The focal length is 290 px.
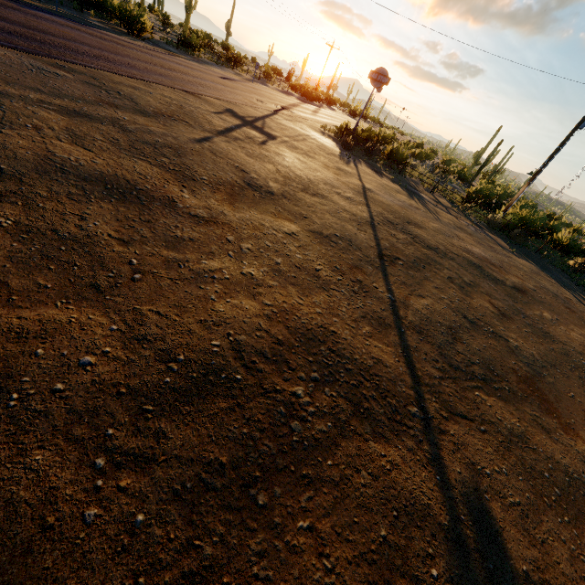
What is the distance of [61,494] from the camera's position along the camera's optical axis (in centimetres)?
184

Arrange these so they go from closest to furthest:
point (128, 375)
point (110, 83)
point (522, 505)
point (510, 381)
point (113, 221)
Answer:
point (128, 375), point (522, 505), point (113, 221), point (510, 381), point (110, 83)

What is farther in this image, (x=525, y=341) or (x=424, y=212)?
(x=424, y=212)

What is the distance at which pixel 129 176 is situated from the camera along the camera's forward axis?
4879 millimetres

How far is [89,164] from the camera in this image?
4570mm

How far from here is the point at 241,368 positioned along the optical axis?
308 centimetres

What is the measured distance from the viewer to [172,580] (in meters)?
1.79

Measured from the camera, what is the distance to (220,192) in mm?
6098

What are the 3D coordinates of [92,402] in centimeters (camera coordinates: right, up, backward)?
(-155, -85, -227)

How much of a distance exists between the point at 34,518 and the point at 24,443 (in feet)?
1.53

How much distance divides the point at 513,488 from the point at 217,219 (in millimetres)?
5558

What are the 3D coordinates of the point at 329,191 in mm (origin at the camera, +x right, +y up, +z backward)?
(1191, 3251, -9414)

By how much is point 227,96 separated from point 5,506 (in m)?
17.1

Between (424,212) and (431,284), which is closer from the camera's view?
(431,284)

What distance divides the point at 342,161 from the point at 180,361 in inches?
561

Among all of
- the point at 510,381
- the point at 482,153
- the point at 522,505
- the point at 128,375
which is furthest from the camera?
the point at 482,153

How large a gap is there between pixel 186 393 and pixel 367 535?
1926 millimetres

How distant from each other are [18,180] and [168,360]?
3168mm

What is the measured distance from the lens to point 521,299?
30.1 ft

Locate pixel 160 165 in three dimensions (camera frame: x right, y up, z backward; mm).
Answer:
(-2607, 2499, -5773)

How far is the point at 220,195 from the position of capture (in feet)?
19.7

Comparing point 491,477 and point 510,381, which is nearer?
point 491,477

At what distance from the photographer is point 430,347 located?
4.92 meters
